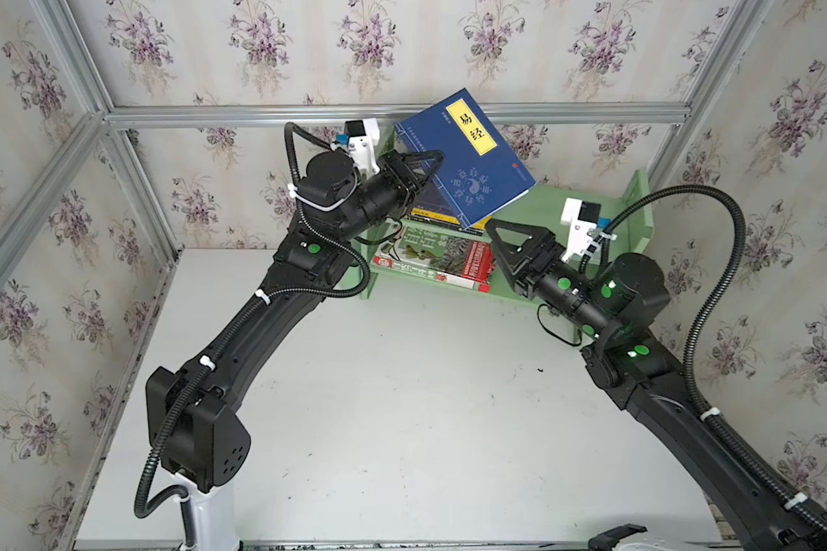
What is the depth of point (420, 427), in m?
0.931
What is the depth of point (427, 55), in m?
0.939
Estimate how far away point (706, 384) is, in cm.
97.4
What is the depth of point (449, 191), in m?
0.678
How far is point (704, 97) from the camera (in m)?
0.943
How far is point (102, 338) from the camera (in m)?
0.979
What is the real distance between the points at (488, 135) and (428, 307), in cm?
50.3
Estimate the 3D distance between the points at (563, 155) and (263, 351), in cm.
89.4
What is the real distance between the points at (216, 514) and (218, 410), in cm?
20.0
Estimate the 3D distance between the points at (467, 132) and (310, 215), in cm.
28.6
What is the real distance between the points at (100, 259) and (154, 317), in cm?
20.1
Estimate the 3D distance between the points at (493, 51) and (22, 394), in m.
1.049
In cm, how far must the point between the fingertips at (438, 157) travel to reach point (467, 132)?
6.1
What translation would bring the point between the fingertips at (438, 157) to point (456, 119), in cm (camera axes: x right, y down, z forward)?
2.8, -6.2, 1.8
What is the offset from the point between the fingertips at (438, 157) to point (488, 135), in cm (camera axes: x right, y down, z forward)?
7.6, -3.7, 1.3
